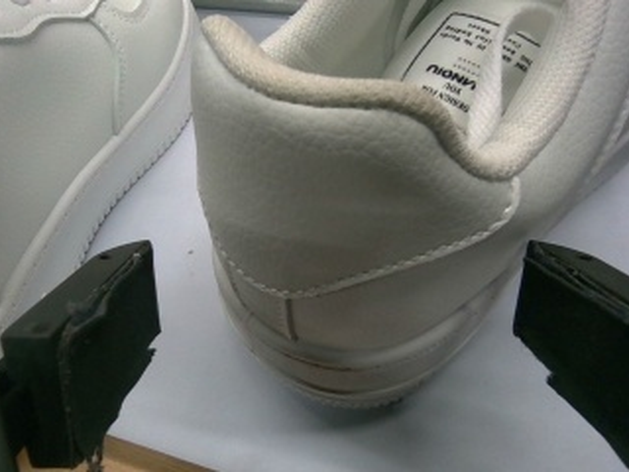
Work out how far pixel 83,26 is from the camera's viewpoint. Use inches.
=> Roughly 6.2 in
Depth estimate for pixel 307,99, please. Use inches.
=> Roughly 2.6 in
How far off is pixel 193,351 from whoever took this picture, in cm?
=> Roughly 15.2 cm
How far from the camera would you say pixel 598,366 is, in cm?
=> Roughly 7.3 cm
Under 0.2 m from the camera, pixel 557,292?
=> Yes
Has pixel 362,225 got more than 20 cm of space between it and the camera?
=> No
